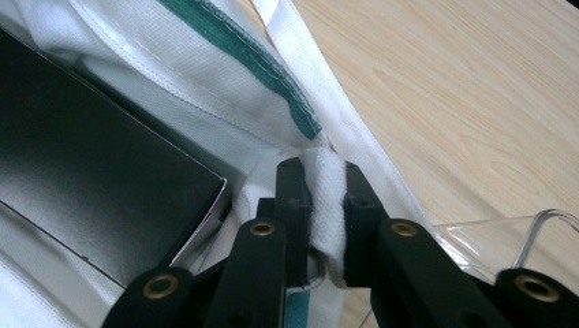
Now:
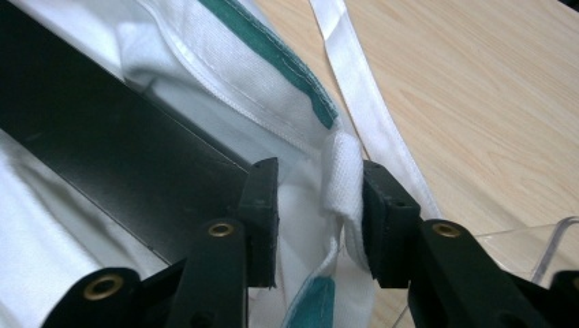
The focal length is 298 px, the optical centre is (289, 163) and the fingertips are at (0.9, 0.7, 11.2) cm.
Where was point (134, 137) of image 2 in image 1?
[61, 125]
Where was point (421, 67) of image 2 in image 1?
[395, 44]
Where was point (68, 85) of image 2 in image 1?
out of view
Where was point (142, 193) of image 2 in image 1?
[73, 193]
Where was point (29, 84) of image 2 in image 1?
out of view
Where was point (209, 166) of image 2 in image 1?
[156, 158]
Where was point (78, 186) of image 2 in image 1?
out of view
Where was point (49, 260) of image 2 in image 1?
out of view
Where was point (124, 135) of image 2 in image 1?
[48, 123]
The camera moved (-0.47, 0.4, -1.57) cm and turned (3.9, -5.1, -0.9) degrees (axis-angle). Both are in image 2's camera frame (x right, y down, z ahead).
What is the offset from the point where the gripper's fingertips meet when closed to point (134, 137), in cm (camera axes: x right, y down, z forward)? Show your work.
Match in image 1: (61, 125)
Lens distortion: small
Without the rotation = (61, 125) rotated by (-3.9, 5.1, 0.9) degrees = (102, 144)
Disparity in x = 102 - 134 = -32 px
Pixels from centre = 102 - 289 = -187 px
Depth = (focal length * move right - pixels from centre * move ahead) / disparity = (298 * (-0.47) - (-187) * (-1.57)) / (-32) = (-140.06 - 293.59) / (-32) = -433.65 / (-32) = 13.6 cm
Right of the camera = (x - centre x) * depth / focal length = (134 - 289) * 13.6 / 298 = -7.1 cm
Down from the camera = (y - centre y) * depth / focal length = (137 - 163) * 13.6 / 298 = -1.2 cm
From the fingertips = (right, down, depth) - fingertips = (-7.1, -1.2, 13.6) - (0.9, 0.7, 11.2) = (-8.0, -1.9, 2.4) cm
Between the fingers? no
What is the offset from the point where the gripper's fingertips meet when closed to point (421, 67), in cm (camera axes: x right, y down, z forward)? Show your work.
Match in image 1: (395, 44)
Lens distortion: small
Without the rotation = (395, 44) rotated by (-3.9, 5.1, 0.9) degrees = (425, 65)
Disparity in x = 425 - 421 = 4 px, too small to triangulate
Estimated depth ~ 22.6 cm
Right of the camera = (x - centre x) * depth / focal length = (421 - 289) * 22.6 / 298 = 10.0 cm
Down from the camera = (y - centre y) * depth / focal length = (67 - 163) * 22.6 / 298 = -7.3 cm
From the fingertips = (right, down, depth) - fingertips = (10.0, -7.3, 22.6) - (0.9, 0.7, 11.2) = (9.1, -8.0, 11.4) cm
Between the fingers? no
